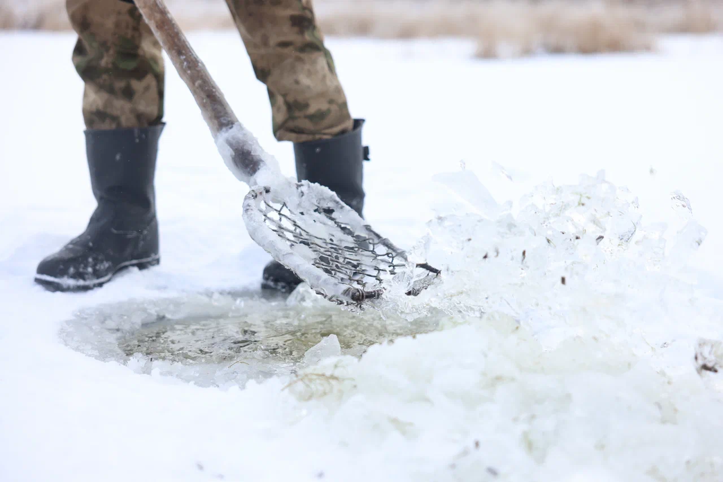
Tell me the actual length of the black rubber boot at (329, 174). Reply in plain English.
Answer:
It comes to about 0.5 m.
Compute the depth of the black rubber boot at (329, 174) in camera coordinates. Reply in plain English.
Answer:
It's 2.5 m away.
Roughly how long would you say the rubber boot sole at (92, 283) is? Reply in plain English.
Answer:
Around 0.3 m long.
